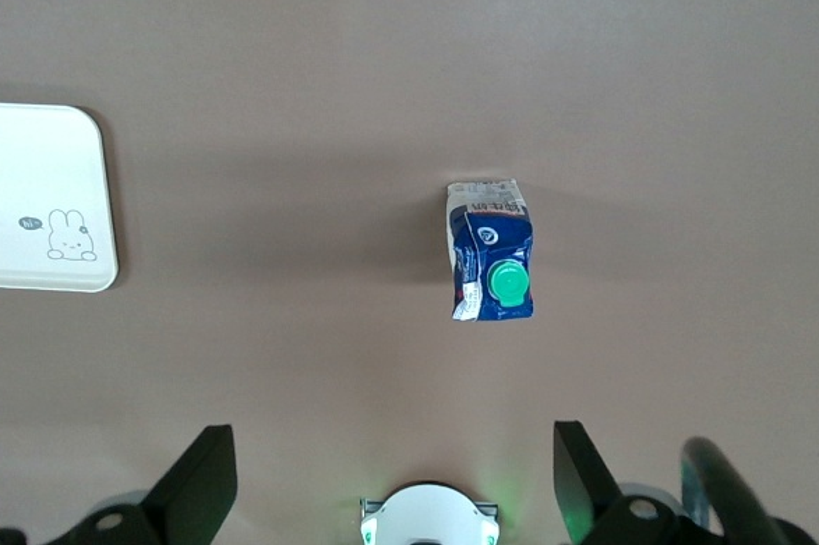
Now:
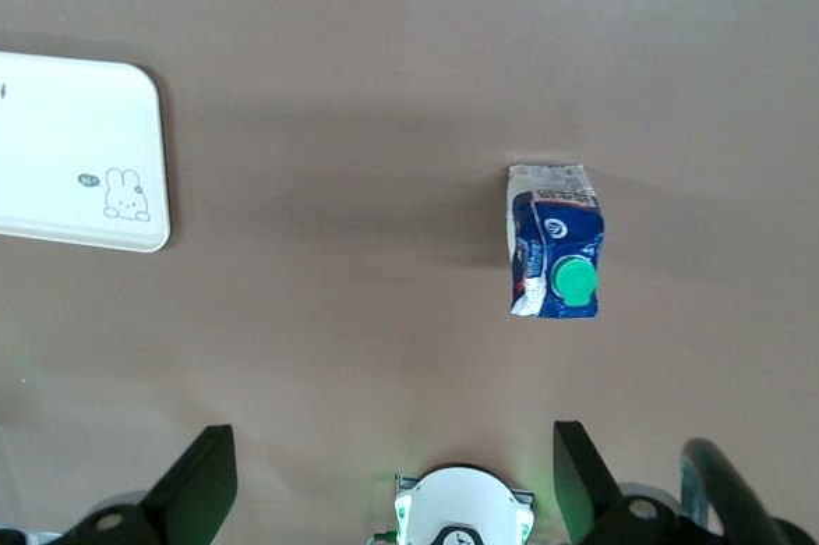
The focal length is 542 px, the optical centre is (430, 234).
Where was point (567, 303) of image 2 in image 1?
[503, 304]
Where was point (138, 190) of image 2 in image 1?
[83, 230]
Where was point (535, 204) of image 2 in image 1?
[467, 214]
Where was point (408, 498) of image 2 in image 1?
[373, 521]
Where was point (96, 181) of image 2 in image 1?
[39, 224]
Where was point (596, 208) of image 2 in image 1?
[525, 215]
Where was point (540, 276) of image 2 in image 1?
[476, 281]
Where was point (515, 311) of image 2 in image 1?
[456, 316]
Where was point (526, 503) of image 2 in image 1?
[491, 515]
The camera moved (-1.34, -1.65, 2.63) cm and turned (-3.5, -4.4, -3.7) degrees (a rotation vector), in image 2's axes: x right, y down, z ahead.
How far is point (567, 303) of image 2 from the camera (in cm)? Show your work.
In image 1: (503, 304)
Lens distortion: small
With the camera's turn undone = (503, 304) rotated by (3.5, 4.4, 3.7) degrees = (542, 277)
Disparity in y = 277 − 303 = -26 px
Pixels from centre = 277 − 234 = 43 px
Depth = (focal length × move down − pixels from centre × move ahead) / disparity = (542 × (-1.65) − 43 × 2.63) / (-26) = (-894.3 − 113.09) / (-26) = -1007.39 / (-26) = 38.7 cm
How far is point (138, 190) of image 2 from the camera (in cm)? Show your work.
In image 1: (83, 230)
Lens distortion: small
With the camera's turn undone = (83, 230) rotated by (3.5, 4.4, 3.7) degrees = (140, 178)
Disparity in y = 178 − 190 = -12 px
Pixels from centre = 178 − 234 = -56 px
Depth = (focal length × move down − pixels from centre × move ahead) / disparity = (542 × (-1.65) − (-56) × 2.63) / (-12) = (-894.3 − (-147.28)) / (-12) = -747.02 / (-12) = 62.3 cm
